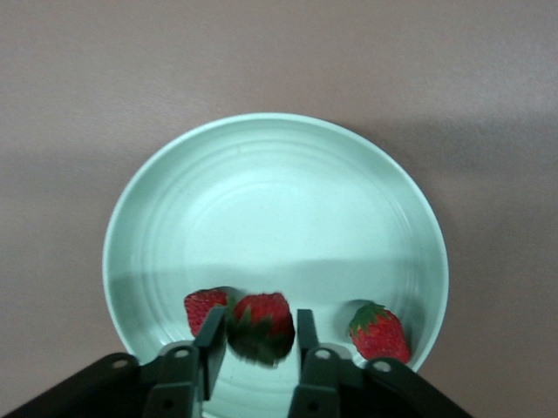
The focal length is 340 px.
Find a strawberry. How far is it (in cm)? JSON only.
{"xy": [375, 328], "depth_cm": 19.0}
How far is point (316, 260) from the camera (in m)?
0.210
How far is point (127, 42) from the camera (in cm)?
19.4
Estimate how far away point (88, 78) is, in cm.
20.1
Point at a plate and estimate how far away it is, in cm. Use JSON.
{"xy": [285, 204], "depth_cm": 20.3}
